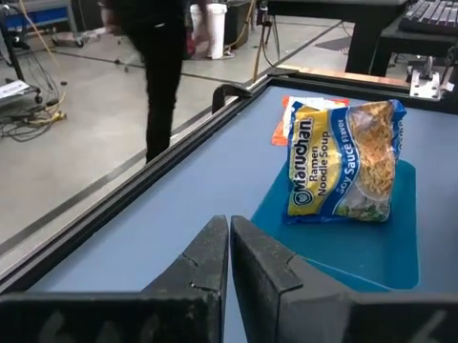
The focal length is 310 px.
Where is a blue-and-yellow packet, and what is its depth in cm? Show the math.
Position in the image: (344, 139)
Opposite edges: (343, 218), (347, 108)
Apparent size = √((347 − 343)² + (218 − 108)²) = 110 px
Real size ≈ 12.0 cm
Distance = focal length × real size ÷ apparent size = 310 × 12.0 ÷ 110 = 33.8 cm
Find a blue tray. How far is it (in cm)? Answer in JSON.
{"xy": [364, 252], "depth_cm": 31.2}
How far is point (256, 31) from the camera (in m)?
4.765
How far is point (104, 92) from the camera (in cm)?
312.4
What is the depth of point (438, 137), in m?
0.501
